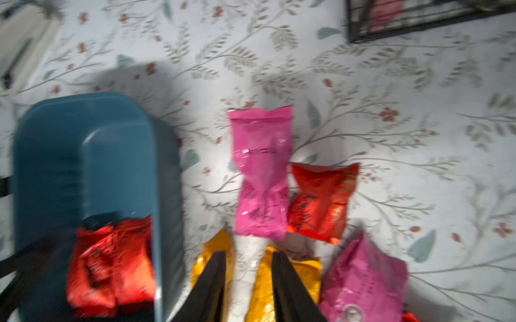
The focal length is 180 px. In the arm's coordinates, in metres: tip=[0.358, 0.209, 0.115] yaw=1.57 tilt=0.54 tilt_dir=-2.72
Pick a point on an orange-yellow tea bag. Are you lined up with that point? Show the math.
Orange-yellow tea bag: at (309, 269)
Where the gripper would land: (269, 221)
Gap right in the picture ≈ 0.035 m
Gap up in the picture ≈ -0.045 m
Picture right, in the arm's axes = (cos(yaw), sin(yaw)) = (cos(1.57), sin(1.57)) = (0.001, 1.000)
Picture up, in the arm's axes = (-sin(yaw), cos(yaw)) = (-1.000, 0.001)
Move = gap right × picture right + gap up × picture up = 0.035 × (0.001, 1.000) + (-0.045) × (-1.000, 0.001) = (0.045, 0.035) m
Target = tip + move = (0.358, 0.209) + (0.045, 0.035) = (0.403, 0.244) m
Length of the move = √(0.045² + 0.035²) = 0.057 m
Lined up (within 0.02 m)? 0.057 ≥ 0.02, so no
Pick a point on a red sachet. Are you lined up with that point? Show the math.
Red sachet: at (90, 293)
Where the gripper would land: (269, 221)
Gap right in the picture ≈ -0.203 m
Gap up in the picture ≈ -0.091 m
Picture right, in the arm's axes = (cos(yaw), sin(yaw)) = (cos(1.57), sin(1.57)) = (0.001, 1.000)
Picture up, in the arm's axes = (-sin(yaw), cos(yaw)) = (-1.000, 0.001)
Move = gap right × picture right + gap up × picture up = -0.203 × (0.001, 1.000) + (-0.091) × (-1.000, 0.001) = (0.091, -0.203) m
Target = tip + move = (0.358, 0.209) + (0.091, -0.203) = (0.449, 0.006) m
Length of the move = √(0.091² + (-0.203)²) = 0.222 m
Lined up (within 0.02 m)? 0.222 ≥ 0.02, so no
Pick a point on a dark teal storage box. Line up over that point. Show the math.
Dark teal storage box: at (97, 156)
Where the gripper would land: (269, 221)
Gap right in the picture ≈ -0.241 m
Gap up in the picture ≈ 0.056 m
Picture right, in the arm's axes = (cos(yaw), sin(yaw)) = (cos(1.57), sin(1.57)) = (0.001, 1.000)
Picture up, in the arm's axes = (-sin(yaw), cos(yaw)) = (-1.000, 0.001)
Move = gap right × picture right + gap up × picture up = -0.241 × (0.001, 1.000) + 0.056 × (-1.000, 0.001) = (-0.056, -0.241) m
Target = tip + move = (0.358, 0.209) + (-0.056, -0.241) = (0.302, -0.032) m
Length of the move = √((-0.056)² + (-0.241)²) = 0.247 m
Lined up already (within 0.02 m)? 0.247 ≥ 0.02, so no
